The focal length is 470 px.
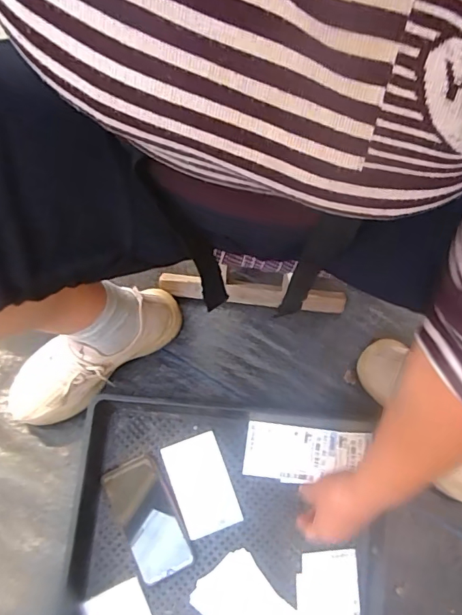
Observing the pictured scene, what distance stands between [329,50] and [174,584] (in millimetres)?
631

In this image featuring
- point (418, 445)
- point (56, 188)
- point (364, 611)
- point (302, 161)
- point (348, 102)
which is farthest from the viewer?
point (364, 611)

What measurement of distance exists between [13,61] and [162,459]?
496mm

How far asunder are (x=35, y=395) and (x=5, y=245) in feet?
1.178

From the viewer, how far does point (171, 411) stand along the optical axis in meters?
0.691

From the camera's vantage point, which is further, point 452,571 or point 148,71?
point 452,571

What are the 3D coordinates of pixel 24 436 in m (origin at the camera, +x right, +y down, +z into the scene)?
(-0.289, 0.185, 0.675)

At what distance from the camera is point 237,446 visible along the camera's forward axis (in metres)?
0.675

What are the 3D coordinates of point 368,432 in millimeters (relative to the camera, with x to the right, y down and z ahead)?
(200, 181, 644)

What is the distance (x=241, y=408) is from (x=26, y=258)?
420 millimetres

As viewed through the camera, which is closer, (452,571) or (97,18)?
(97,18)

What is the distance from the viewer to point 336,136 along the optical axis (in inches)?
8.35

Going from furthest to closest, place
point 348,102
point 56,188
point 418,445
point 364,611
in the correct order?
point 364,611
point 56,188
point 418,445
point 348,102

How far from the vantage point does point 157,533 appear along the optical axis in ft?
2.039

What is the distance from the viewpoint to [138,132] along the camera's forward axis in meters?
0.246

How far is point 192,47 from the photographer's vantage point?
0.664 feet

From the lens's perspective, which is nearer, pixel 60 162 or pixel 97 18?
pixel 97 18

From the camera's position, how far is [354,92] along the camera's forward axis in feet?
0.638

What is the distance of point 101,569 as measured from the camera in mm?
614

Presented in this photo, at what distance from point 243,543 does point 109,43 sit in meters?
0.591

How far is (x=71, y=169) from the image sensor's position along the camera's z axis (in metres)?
0.371

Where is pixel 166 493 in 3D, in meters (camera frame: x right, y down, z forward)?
(-0.091, 0.265, 0.649)

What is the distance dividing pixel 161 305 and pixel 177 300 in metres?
0.044
